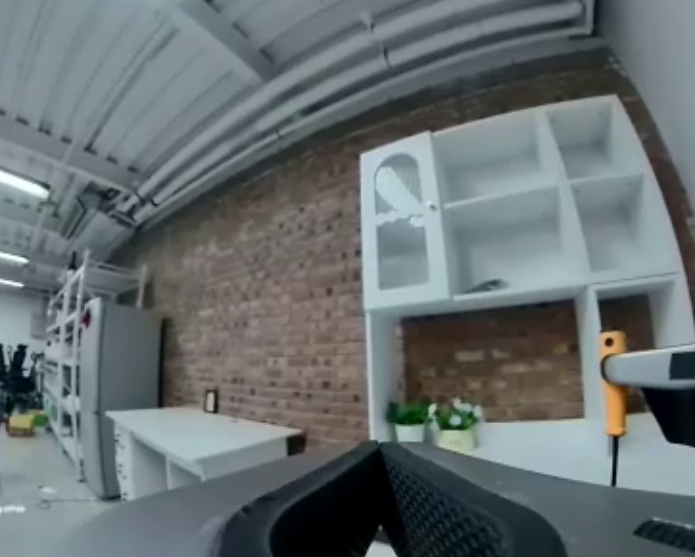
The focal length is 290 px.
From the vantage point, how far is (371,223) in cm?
105.3

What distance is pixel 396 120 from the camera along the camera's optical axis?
153.2cm

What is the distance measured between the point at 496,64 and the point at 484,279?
125.1 cm

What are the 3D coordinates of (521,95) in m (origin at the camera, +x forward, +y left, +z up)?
(1.178, -0.840, 0.931)

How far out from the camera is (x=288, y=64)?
66.19 inches

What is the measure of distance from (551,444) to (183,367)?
2.347 m

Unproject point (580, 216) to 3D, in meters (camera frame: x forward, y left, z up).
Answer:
(0.888, -0.864, 0.248)

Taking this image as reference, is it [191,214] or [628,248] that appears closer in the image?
[628,248]

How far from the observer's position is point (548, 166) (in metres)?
0.849

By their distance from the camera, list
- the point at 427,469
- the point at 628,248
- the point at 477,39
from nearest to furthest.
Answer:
the point at 427,469 → the point at 628,248 → the point at 477,39

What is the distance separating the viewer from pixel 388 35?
3.764 feet

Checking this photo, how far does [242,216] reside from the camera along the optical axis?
2027 mm

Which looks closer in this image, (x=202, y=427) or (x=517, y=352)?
(x=517, y=352)

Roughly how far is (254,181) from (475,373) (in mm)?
1914

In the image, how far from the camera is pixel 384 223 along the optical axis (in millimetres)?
1028

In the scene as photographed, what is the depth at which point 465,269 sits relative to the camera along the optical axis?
108.3cm

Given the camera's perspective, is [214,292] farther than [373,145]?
Yes

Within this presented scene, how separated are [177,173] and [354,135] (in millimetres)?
1571

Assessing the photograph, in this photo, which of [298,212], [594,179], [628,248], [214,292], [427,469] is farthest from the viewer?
[214,292]

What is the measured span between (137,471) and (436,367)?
5.680 ft

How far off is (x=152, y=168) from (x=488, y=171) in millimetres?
2962

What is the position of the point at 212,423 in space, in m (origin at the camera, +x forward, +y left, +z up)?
(1.461, 0.777, -0.806)

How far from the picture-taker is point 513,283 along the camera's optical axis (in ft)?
3.208
